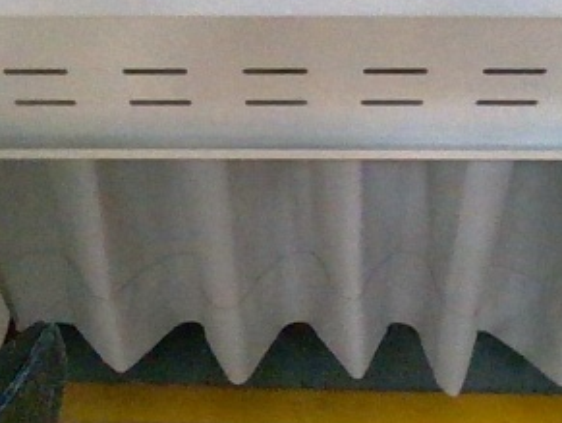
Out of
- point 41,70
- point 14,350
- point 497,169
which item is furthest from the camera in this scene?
point 497,169

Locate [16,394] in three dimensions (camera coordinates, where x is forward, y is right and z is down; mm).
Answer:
(86, -29, 20)

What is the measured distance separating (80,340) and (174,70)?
0.384m

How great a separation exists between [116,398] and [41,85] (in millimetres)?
395

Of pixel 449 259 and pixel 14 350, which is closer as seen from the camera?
pixel 14 350

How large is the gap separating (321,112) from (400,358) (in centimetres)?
35.0

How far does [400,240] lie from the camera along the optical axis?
70.5 centimetres

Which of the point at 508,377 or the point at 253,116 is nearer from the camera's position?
the point at 253,116

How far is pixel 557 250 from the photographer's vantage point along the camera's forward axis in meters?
0.719

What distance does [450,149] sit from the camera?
599 millimetres

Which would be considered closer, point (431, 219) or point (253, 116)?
point (253, 116)

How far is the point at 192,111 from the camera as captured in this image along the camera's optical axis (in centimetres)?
57.6

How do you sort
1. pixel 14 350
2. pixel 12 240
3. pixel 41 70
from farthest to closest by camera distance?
pixel 12 240, pixel 41 70, pixel 14 350

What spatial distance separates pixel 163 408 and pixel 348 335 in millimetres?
218

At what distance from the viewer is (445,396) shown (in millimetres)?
821

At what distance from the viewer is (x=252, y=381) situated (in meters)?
0.834

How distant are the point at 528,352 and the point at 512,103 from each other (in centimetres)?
33.4

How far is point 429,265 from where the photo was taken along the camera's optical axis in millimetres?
723

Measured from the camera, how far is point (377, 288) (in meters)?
0.748

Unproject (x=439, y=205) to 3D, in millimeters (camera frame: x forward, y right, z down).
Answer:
(672, 138, -6)

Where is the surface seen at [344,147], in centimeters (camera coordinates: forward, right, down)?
(59.5, 4.9, -5.0)

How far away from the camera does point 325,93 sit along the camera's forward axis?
552 millimetres

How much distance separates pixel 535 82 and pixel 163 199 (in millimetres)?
361
